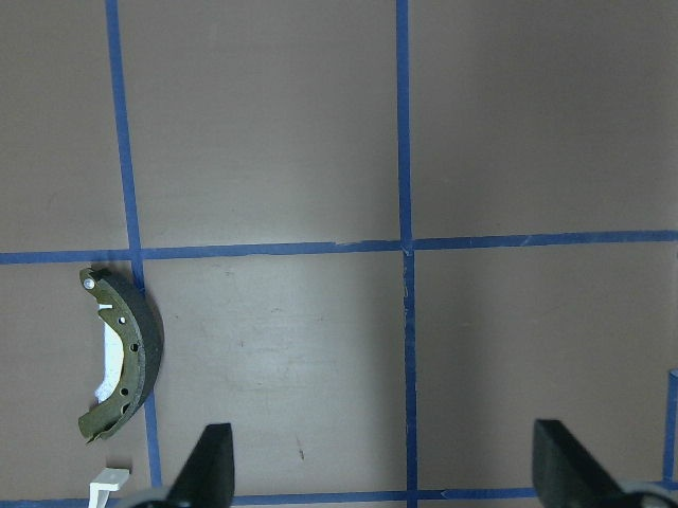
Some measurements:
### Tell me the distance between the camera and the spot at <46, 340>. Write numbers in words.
Forty-five centimetres

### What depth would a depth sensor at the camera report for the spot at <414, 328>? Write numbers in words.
Forty-four centimetres

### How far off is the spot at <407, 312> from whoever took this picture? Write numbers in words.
Forty-four centimetres

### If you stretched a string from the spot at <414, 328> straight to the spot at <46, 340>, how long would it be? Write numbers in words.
Thirty-four centimetres

